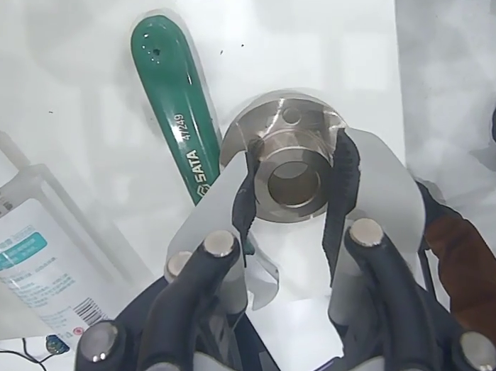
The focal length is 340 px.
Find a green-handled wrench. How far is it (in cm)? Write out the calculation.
Position in the image: (176, 117)
Opposite edges: (155, 116), (206, 97)
Apparent size = √((206 - 155)² + (116 - 97)²) = 54 px
Actual size ≈ 2.1 cm
Depth = focal length · actual size / apparent size = 340 · 2.1 / 54 = 13.2 cm
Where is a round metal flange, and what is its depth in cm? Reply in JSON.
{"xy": [288, 139], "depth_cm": 12.3}
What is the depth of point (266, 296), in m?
0.187
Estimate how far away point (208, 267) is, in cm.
8.1
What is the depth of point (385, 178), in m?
0.104
